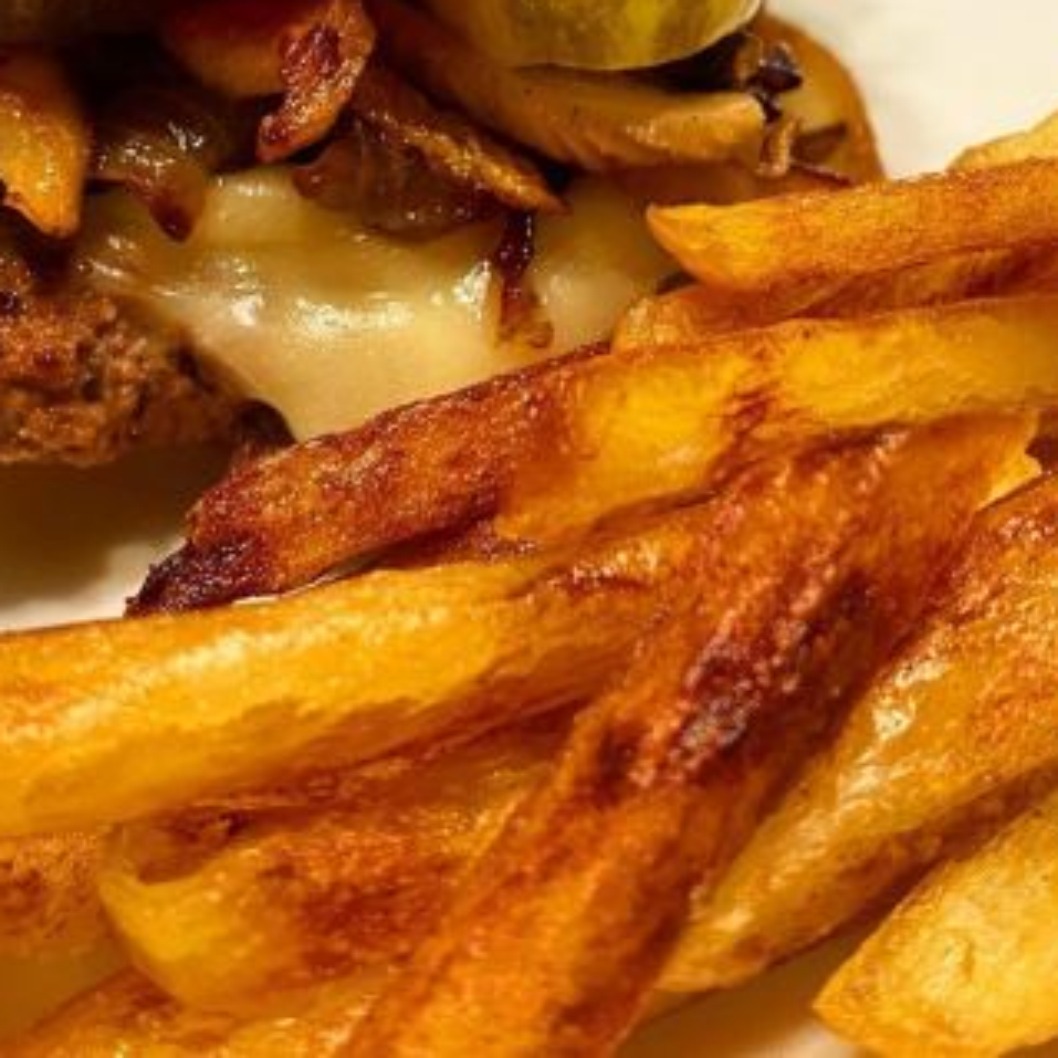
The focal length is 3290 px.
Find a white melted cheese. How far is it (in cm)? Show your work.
Location: (363, 296)
Edge pixels: (91, 270), (648, 290)
Size in the image = √((648 − 91)² + (290 − 270)²) = 557 px
True size ≈ 4.8 cm
Distance = focal length × true size ÷ size in the image = 3290 × 4.8 ÷ 557 = 28.4 cm
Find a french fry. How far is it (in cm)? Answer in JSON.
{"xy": [658, 429], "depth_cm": 22.8}
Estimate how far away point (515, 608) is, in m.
0.22
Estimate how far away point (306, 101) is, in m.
0.27
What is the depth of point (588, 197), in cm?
29.3
